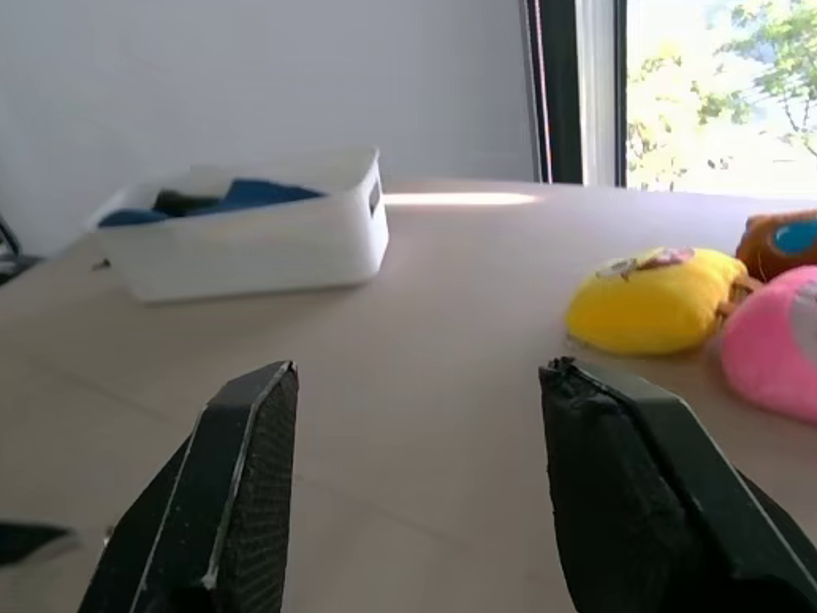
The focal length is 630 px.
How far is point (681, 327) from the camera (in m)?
0.34
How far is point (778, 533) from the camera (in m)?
0.06
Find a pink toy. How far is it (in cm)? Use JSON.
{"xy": [798, 341], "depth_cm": 28.8}
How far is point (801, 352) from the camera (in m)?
0.29
